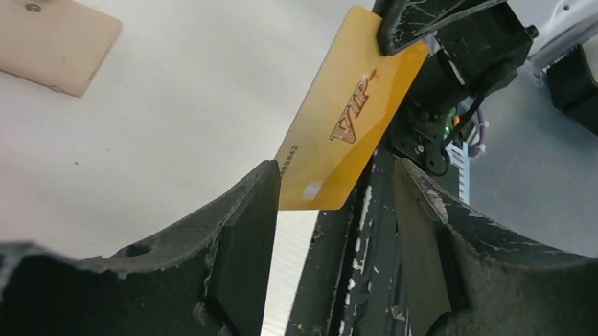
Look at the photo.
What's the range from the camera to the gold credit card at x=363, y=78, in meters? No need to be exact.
roughly 0.16 meters
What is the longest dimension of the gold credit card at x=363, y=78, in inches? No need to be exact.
roughly 3 inches
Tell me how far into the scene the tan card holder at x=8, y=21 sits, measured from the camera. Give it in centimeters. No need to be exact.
roughly 27 centimeters
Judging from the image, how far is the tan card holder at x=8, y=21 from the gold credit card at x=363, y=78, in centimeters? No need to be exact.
roughly 26 centimeters
